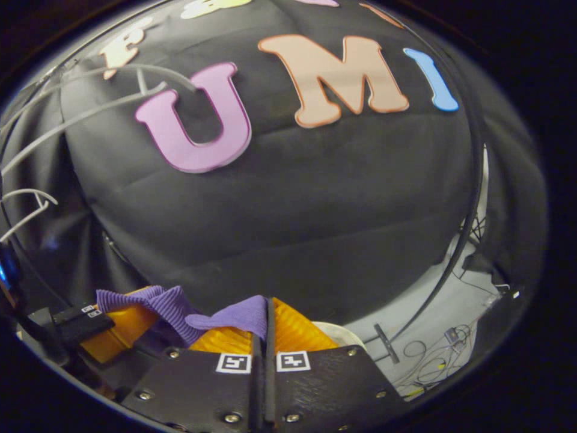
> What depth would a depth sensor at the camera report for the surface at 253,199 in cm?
48.0 cm.
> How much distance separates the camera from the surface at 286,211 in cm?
50.7 cm.
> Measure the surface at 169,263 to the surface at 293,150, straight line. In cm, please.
51.0 cm.
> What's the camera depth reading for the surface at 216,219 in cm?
49.2 cm.
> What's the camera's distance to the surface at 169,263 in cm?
49.4 cm.
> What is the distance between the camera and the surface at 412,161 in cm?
46.0 cm.
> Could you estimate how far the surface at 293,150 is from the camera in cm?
43.2 cm.
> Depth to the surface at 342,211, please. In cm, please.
52.4 cm.
